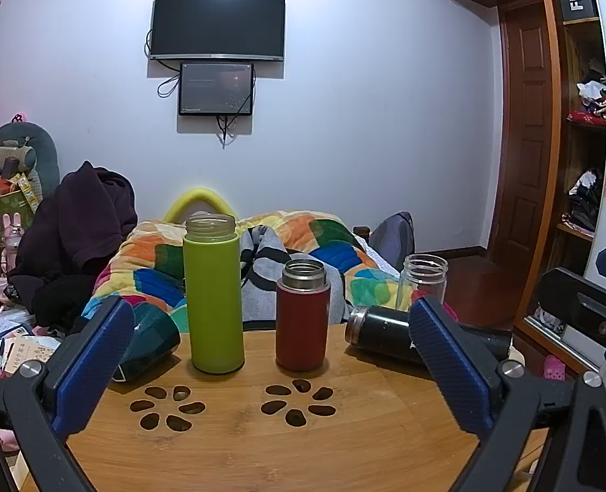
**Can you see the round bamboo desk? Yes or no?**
Yes

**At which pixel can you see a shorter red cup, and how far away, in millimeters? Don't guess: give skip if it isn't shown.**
(x=303, y=315), 354 millimetres

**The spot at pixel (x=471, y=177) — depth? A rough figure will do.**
I'd estimate 2297 millimetres.

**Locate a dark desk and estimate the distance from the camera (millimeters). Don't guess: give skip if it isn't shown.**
skip

